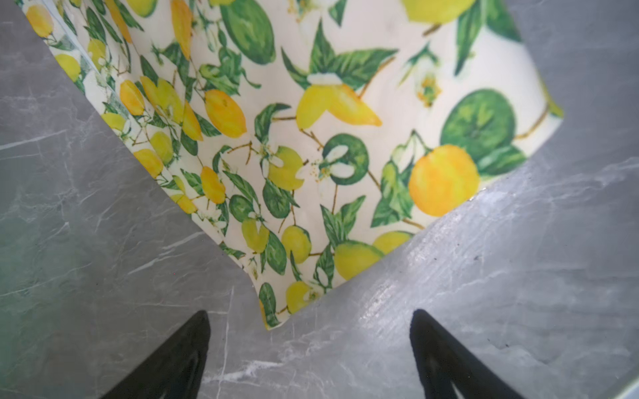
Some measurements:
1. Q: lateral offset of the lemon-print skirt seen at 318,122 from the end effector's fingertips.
right: 2mm
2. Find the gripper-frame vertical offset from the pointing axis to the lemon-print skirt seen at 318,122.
up: 73mm
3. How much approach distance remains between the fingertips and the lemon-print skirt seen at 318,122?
23mm
